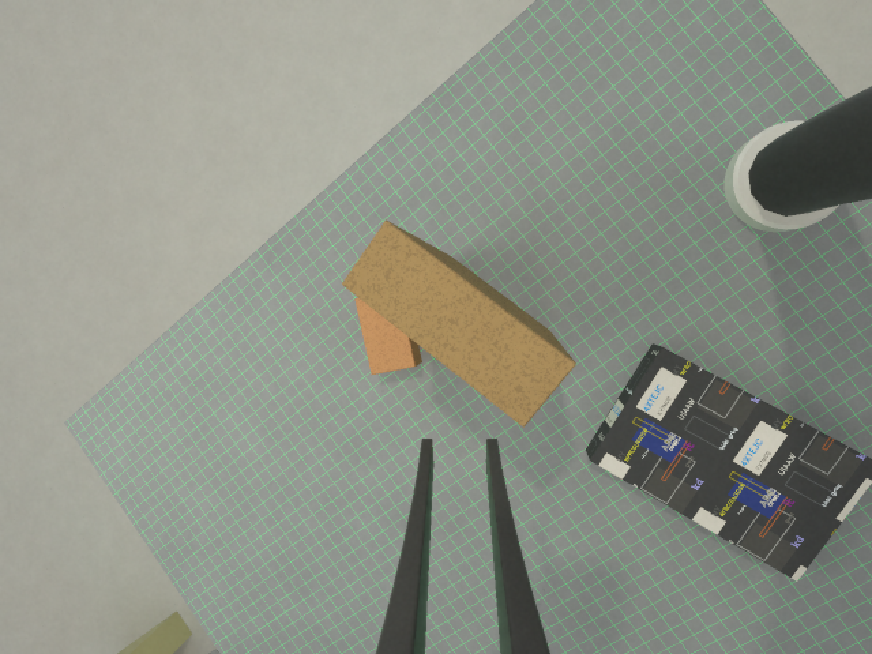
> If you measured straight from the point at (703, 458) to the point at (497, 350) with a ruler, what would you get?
28 cm
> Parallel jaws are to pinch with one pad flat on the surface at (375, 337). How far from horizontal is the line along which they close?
90°
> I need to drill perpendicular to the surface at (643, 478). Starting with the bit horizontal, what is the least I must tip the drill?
90°
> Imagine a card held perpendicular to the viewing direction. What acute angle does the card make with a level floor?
12°
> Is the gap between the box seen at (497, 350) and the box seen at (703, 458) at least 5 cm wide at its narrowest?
yes
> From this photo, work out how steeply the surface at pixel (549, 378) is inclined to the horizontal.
0°
